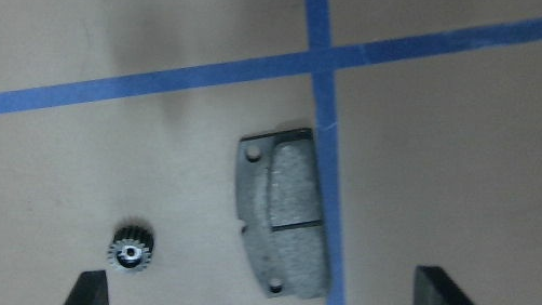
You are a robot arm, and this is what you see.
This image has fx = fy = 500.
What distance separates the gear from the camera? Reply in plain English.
From the viewpoint of this photo, the gear is 249 mm away.
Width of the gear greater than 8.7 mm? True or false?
true
